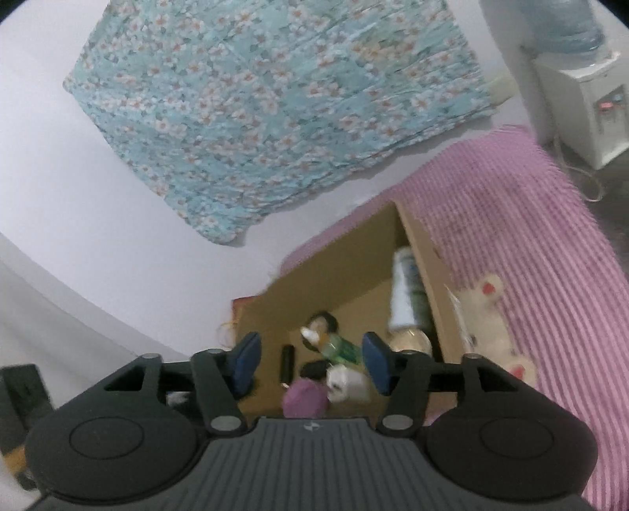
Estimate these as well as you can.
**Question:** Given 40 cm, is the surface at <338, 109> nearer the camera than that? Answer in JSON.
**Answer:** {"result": false}

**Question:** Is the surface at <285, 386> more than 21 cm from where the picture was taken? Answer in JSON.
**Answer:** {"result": true}

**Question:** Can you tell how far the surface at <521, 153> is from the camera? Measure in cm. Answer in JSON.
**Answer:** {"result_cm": 32}

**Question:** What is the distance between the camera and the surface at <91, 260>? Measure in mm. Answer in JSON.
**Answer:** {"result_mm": 747}

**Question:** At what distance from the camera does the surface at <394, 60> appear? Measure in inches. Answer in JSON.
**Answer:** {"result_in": 26}

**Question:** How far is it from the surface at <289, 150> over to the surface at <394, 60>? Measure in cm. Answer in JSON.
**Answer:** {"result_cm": 45}

